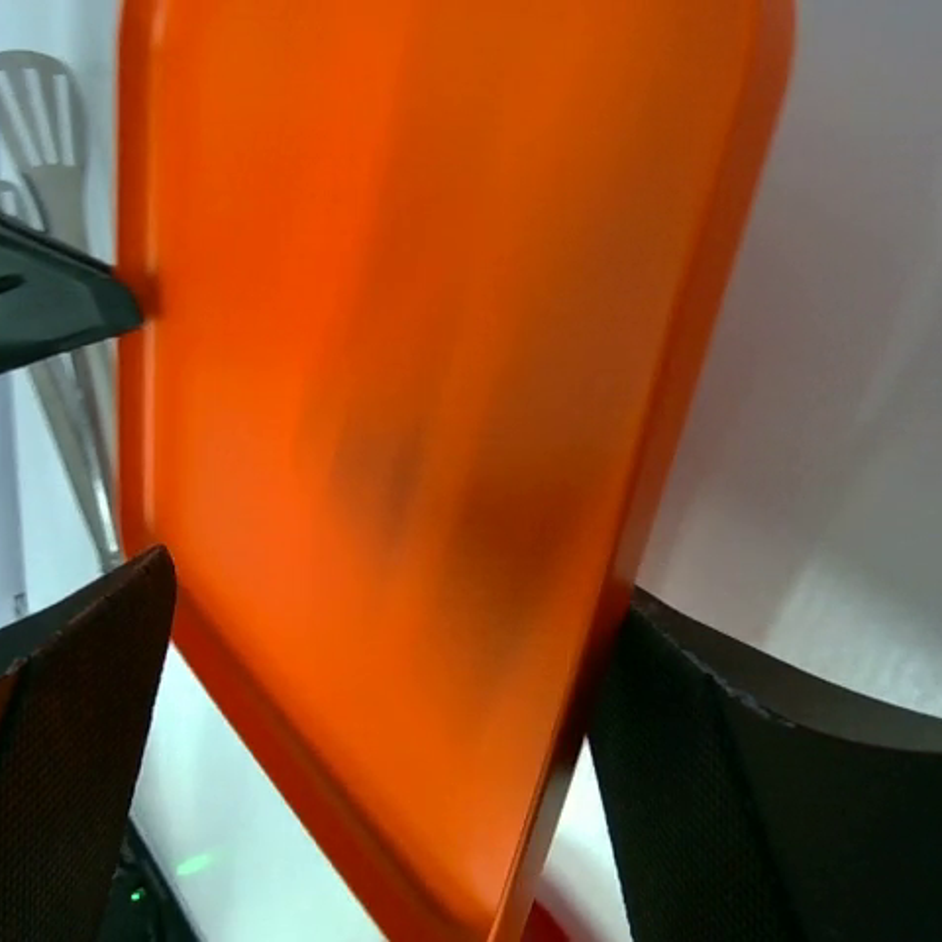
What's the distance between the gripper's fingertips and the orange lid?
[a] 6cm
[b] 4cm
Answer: a
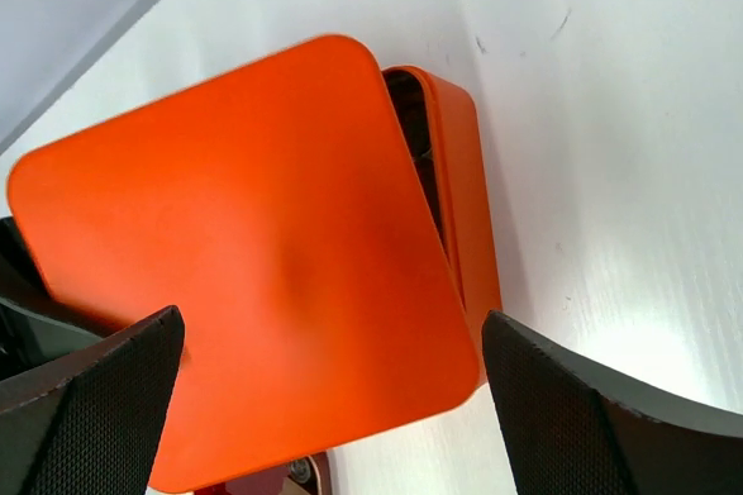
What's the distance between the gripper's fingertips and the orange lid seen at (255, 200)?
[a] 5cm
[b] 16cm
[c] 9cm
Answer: c
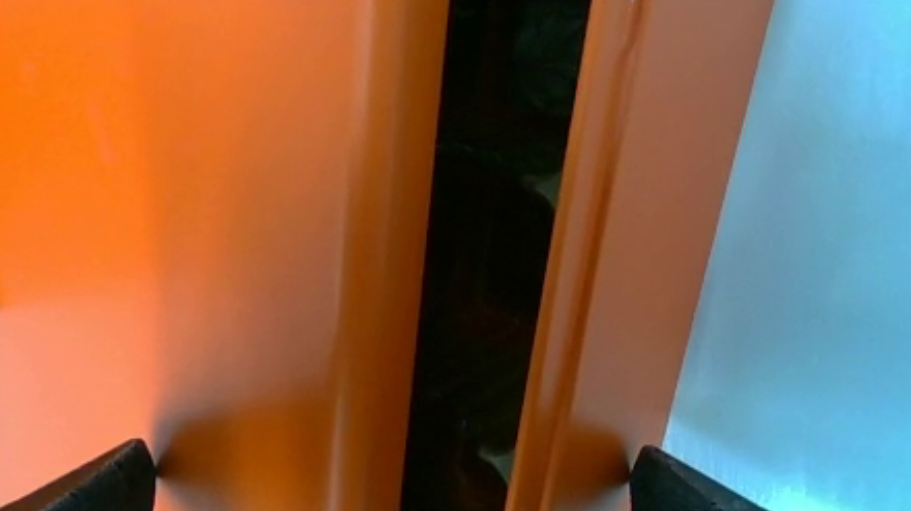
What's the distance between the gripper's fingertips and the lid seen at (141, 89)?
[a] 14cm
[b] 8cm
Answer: b
